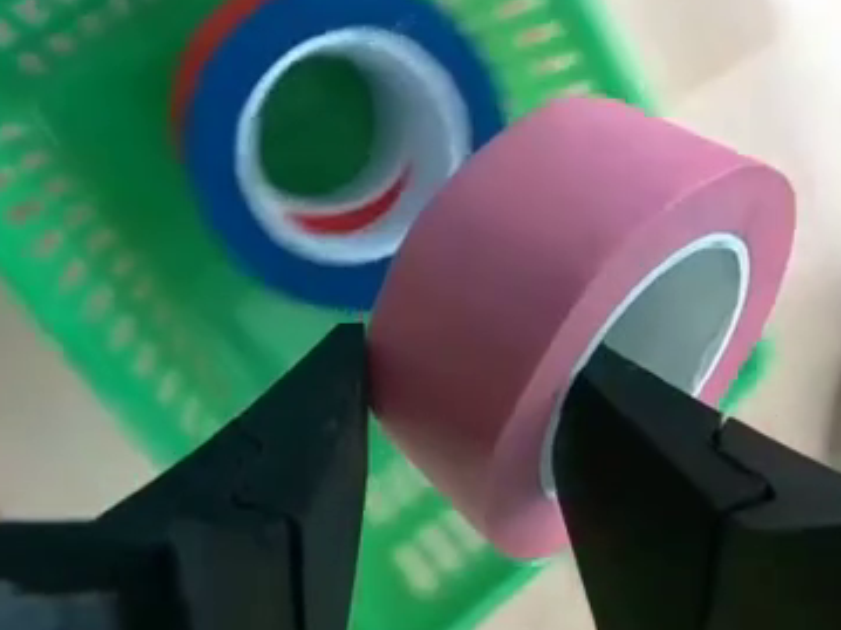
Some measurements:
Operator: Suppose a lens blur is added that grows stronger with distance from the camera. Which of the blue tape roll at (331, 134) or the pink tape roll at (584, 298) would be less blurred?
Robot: the pink tape roll
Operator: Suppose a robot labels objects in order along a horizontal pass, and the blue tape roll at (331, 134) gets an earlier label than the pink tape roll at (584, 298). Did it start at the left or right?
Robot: left
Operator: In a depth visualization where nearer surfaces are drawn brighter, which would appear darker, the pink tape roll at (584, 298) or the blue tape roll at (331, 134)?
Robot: the blue tape roll
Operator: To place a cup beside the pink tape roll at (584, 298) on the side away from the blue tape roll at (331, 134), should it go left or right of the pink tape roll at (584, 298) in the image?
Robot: right
